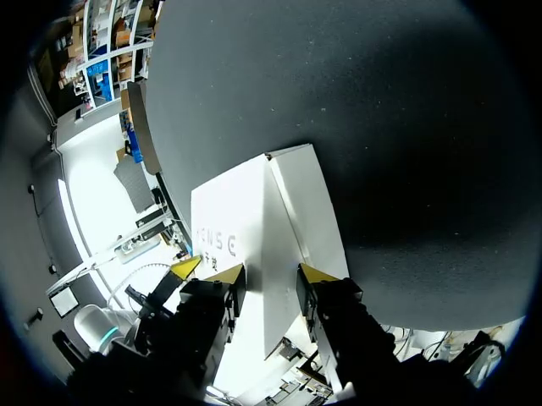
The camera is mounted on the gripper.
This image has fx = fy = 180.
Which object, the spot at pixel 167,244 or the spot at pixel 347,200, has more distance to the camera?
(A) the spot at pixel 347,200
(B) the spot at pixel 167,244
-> B
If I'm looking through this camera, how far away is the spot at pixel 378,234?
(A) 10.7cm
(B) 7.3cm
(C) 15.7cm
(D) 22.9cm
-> A
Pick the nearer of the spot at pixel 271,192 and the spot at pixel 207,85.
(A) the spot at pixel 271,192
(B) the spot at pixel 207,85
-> A
